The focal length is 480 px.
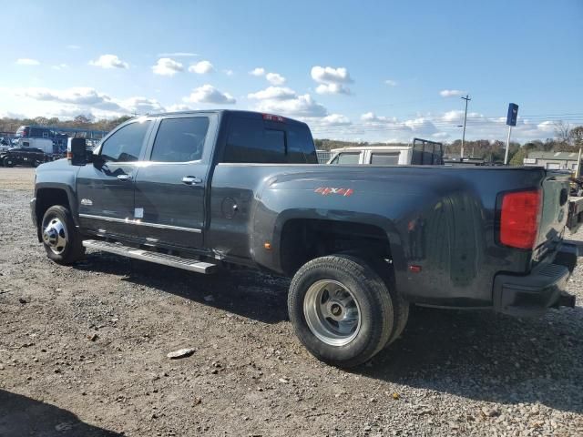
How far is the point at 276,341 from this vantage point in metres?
4.12

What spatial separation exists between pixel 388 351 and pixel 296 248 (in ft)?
3.79

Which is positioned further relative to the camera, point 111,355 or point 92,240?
point 92,240

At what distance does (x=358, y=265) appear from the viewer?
3520 millimetres

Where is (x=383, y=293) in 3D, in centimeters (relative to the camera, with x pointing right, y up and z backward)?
(66, -54, -341)

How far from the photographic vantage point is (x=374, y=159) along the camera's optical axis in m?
10.3

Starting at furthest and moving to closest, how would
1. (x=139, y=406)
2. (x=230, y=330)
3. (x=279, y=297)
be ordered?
(x=279, y=297) > (x=230, y=330) > (x=139, y=406)

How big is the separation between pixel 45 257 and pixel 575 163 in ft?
168

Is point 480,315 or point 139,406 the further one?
point 480,315

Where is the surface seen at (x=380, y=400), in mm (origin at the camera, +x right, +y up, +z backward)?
(591, -1208, -3164)

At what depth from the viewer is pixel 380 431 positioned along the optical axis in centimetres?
280

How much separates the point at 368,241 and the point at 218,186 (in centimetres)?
149

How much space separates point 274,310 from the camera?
4926 millimetres

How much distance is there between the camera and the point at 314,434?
2764 millimetres

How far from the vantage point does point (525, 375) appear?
3527mm

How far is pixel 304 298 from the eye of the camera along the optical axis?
3783 millimetres

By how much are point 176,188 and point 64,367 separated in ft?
6.46

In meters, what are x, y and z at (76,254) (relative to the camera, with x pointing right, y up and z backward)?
(-2.88, -0.48, -6.38)

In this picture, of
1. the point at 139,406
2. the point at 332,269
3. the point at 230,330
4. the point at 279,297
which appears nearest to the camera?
the point at 139,406

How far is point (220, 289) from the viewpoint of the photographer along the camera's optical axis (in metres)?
5.59

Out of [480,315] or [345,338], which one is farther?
[480,315]

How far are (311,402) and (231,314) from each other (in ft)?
6.00

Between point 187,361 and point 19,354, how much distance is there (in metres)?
1.32
